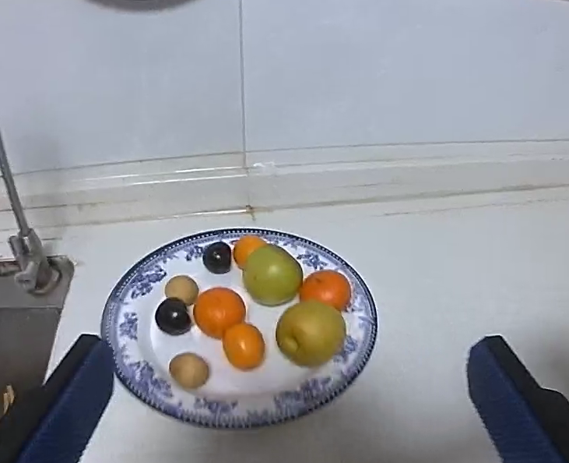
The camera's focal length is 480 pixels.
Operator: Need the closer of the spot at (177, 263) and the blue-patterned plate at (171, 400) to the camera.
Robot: The blue-patterned plate at (171, 400) is the nearer one.
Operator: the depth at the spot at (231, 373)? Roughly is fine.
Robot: The camera is 34 cm from the spot at (231, 373).
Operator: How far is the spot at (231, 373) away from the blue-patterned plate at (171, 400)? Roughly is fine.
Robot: Straight line: 5 cm.
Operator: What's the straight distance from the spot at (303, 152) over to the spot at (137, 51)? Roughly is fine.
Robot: Roughly 21 cm in a straight line.
